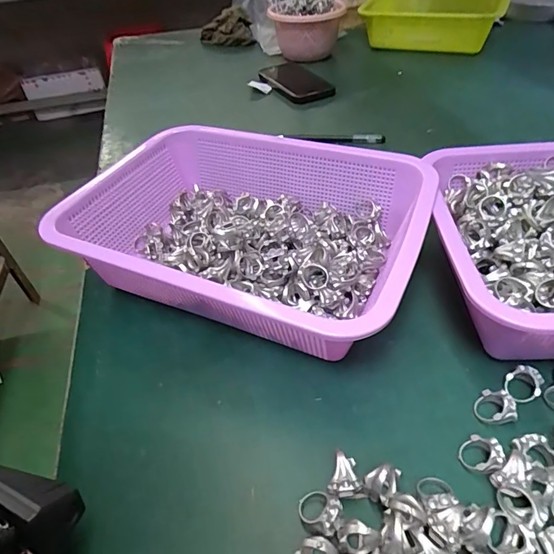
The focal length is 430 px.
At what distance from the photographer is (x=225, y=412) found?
1.052 ft

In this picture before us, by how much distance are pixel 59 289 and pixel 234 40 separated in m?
0.965

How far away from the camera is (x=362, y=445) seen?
0.296 m

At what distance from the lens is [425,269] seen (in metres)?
0.408

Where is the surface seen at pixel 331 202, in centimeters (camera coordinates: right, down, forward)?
(5.7, -7.8, 44.9)

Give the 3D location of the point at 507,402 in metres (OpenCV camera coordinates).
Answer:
(0.157, 0.085, 0.291)

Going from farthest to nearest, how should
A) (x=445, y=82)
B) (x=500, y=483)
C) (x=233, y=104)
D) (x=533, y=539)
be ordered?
1. (x=233, y=104)
2. (x=445, y=82)
3. (x=500, y=483)
4. (x=533, y=539)

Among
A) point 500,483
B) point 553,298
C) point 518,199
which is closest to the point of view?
point 500,483

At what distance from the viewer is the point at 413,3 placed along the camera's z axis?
0.848 meters

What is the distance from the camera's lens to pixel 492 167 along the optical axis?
15.64 inches

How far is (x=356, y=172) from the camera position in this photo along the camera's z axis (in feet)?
1.393

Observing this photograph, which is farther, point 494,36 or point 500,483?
point 494,36

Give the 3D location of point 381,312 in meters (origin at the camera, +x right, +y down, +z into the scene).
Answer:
(0.067, 0.023, 0.274)

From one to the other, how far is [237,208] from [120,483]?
0.266 m

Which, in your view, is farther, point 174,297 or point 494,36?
point 494,36

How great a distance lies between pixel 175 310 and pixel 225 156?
0.188 metres

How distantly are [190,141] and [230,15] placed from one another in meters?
0.640

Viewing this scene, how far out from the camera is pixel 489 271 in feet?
1.072

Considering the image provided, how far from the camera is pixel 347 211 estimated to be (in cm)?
44.3

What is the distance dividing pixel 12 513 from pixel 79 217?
0.822 feet

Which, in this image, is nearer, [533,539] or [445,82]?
[533,539]

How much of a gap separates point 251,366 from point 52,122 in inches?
87.27

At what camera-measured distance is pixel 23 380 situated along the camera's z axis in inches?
47.63
